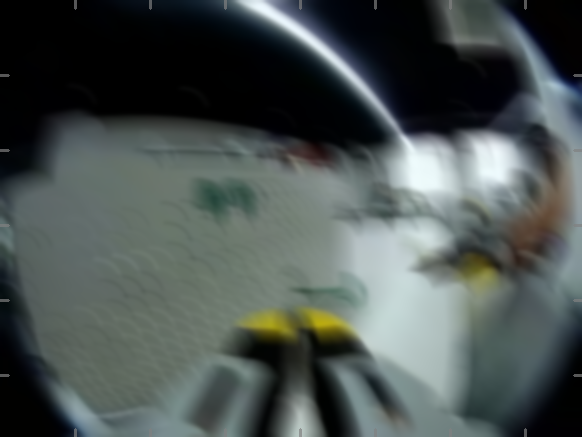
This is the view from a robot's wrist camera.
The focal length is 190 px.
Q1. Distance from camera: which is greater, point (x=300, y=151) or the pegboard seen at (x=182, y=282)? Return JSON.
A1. {"result": "point (x=300, y=151)"}

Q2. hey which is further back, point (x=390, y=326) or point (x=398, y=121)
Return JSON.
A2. {"result": "point (x=398, y=121)"}

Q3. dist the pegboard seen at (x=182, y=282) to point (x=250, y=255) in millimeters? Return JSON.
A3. {"result_mm": 118}

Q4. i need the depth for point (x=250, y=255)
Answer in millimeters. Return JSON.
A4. {"result_mm": 296}

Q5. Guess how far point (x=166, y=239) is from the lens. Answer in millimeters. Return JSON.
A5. {"result_mm": 198}

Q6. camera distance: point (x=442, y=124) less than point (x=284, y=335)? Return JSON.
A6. {"result": false}

